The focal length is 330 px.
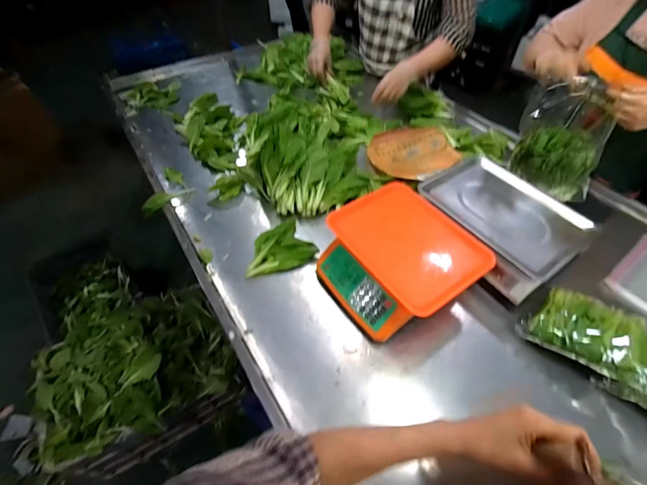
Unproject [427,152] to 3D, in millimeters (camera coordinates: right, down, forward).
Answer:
(327, -281, 1050)

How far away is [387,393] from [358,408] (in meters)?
0.061

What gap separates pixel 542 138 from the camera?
811 millimetres

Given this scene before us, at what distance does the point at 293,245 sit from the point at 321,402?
0.353m

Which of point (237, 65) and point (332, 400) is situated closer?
point (332, 400)

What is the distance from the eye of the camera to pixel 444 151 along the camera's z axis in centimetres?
104.8

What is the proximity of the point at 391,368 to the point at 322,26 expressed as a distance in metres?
1.181

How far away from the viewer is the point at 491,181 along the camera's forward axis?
837 mm

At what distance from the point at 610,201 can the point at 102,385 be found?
63.22 inches

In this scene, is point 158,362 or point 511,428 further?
point 158,362

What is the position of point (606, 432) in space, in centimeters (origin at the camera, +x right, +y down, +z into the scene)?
(55.7, 37.3, 65.8)

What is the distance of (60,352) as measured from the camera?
1.203 metres

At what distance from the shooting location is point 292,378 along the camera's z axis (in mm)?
628

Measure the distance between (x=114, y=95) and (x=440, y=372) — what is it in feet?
4.705

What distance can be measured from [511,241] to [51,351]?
4.985 ft

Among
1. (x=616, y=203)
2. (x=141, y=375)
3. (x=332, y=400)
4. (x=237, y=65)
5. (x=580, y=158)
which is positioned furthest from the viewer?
(x=237, y=65)

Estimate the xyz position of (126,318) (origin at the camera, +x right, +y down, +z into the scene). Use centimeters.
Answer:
(-70.3, 27.3, 119.7)

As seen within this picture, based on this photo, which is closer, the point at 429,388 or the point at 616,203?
the point at 429,388

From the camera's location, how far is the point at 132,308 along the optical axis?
4.002 feet

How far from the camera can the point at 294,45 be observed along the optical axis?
145.5 cm

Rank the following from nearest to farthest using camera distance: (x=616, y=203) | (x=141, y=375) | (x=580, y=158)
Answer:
(x=580, y=158)
(x=616, y=203)
(x=141, y=375)

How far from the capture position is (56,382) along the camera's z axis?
1.122 meters

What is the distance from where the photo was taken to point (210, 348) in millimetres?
1181
